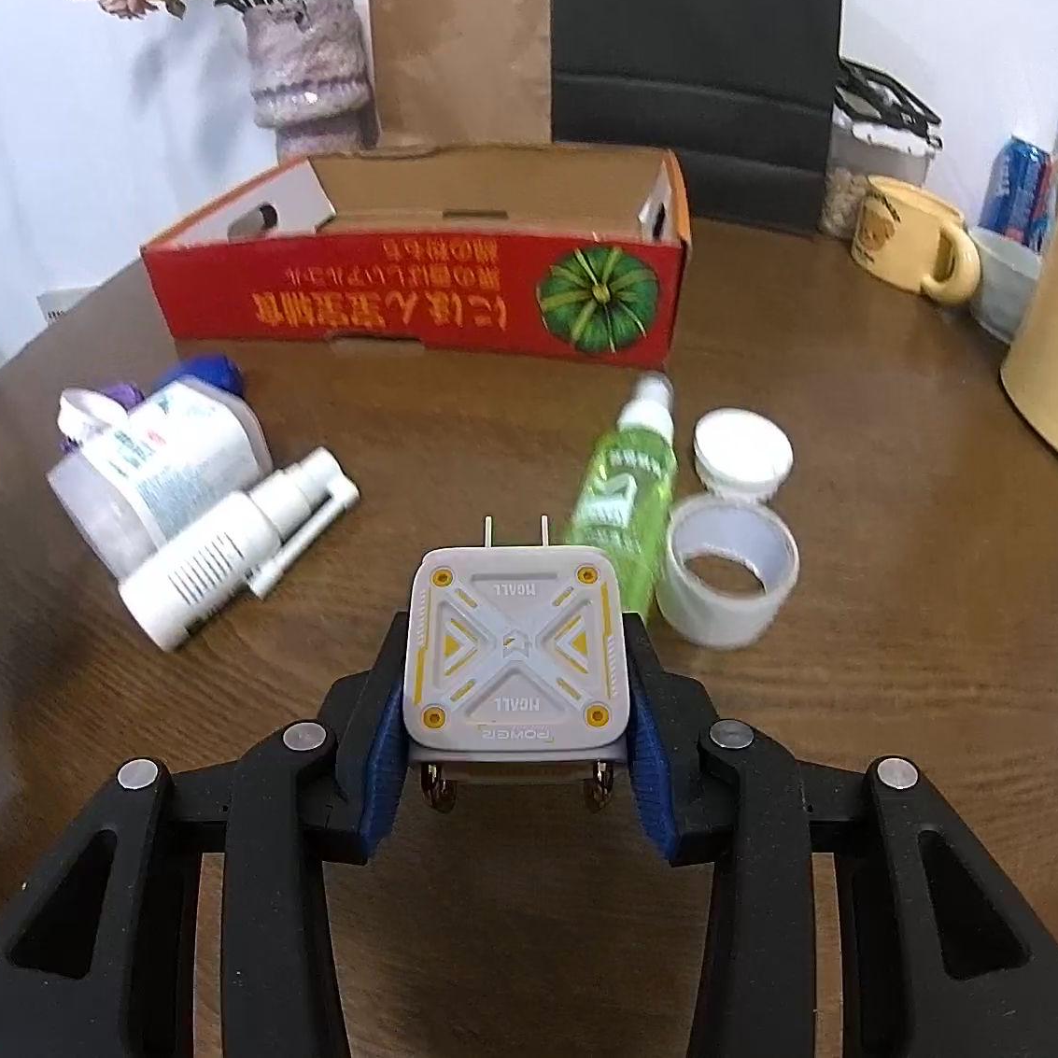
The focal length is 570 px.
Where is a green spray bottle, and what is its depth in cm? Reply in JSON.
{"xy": [621, 512], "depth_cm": 17.3}
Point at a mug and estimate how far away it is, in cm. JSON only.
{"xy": [907, 238], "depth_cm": 35.1}
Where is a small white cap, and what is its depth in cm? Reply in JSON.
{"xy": [746, 457], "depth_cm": 21.1}
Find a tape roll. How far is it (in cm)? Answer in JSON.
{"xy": [730, 529], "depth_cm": 18.7}
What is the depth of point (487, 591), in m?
0.10
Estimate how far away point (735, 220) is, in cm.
45.9
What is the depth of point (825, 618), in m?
0.17
